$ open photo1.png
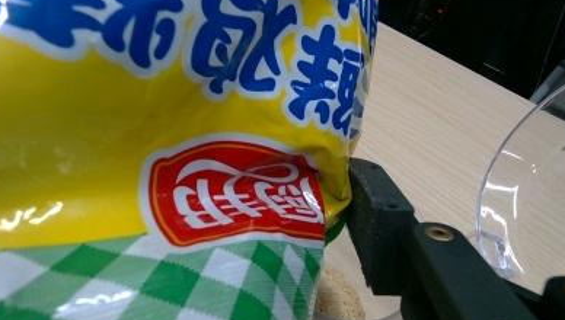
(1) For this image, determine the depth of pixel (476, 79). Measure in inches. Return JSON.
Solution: {"value_in": 18.9}
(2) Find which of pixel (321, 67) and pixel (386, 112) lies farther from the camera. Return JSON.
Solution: {"value": "pixel (386, 112)"}
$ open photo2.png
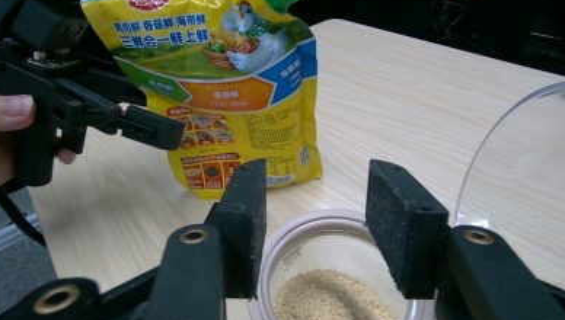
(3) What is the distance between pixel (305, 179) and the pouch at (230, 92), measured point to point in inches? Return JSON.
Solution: {"value_in": 4.7}
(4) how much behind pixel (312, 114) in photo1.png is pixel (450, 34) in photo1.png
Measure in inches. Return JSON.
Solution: {"value_in": 70.4}
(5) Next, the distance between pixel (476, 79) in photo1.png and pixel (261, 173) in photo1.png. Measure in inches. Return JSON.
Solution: {"value_in": 20.3}
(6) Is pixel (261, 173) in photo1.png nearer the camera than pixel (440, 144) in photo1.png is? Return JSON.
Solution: {"value": true}
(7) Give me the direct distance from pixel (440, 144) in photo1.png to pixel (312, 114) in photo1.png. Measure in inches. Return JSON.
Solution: {"value_in": 12.2}
